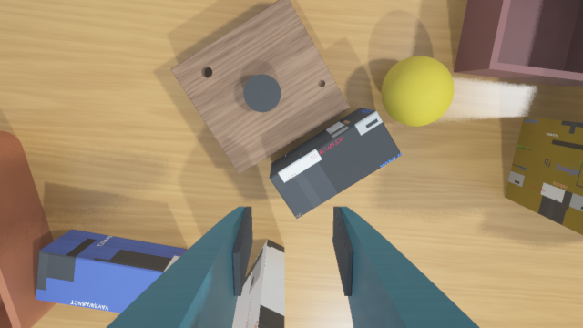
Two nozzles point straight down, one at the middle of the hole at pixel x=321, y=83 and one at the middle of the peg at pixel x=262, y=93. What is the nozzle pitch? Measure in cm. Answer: 3.6
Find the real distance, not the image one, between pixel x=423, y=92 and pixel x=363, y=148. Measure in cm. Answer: 4.7
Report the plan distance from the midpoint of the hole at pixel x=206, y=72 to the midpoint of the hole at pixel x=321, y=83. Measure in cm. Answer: 6.9
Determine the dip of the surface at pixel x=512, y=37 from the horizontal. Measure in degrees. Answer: 0
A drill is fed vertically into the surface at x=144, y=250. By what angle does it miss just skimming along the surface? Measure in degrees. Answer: 0
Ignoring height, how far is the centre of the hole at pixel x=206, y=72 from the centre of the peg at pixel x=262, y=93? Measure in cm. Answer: 3.6
